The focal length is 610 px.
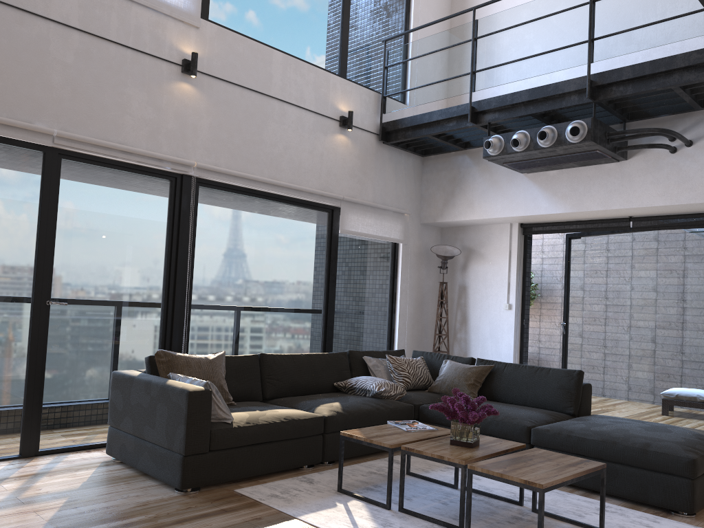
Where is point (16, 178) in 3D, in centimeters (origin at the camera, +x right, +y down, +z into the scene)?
(-216, -61, 393)

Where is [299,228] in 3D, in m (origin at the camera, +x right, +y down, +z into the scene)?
(-0.49, -0.42, 5.65)

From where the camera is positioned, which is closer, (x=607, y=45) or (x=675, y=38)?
(x=675, y=38)

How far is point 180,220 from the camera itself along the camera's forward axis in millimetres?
4729

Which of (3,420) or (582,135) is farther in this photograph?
(582,135)

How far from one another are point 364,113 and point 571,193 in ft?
7.10

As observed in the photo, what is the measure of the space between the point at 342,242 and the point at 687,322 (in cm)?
330

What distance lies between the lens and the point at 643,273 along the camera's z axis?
6.04 metres

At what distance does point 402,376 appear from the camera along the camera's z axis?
5.26 meters

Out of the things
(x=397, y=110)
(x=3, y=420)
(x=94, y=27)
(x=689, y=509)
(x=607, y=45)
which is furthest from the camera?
(x=397, y=110)

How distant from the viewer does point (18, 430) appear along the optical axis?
12.9 ft

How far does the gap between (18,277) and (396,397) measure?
288 centimetres

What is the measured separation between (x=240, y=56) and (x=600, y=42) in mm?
2878

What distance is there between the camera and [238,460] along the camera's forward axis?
361cm

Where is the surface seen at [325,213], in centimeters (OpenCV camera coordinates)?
(-26, -58, 589)

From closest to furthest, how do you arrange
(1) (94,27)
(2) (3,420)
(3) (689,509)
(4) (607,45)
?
(3) (689,509) → (2) (3,420) → (1) (94,27) → (4) (607,45)

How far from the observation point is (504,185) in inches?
239

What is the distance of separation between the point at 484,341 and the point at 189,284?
329 cm

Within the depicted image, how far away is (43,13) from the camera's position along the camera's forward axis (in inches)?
157

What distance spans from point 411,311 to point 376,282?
579mm

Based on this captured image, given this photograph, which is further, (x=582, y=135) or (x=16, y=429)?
(x=582, y=135)

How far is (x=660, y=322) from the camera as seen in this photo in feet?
19.2

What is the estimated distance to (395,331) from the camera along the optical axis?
656 centimetres
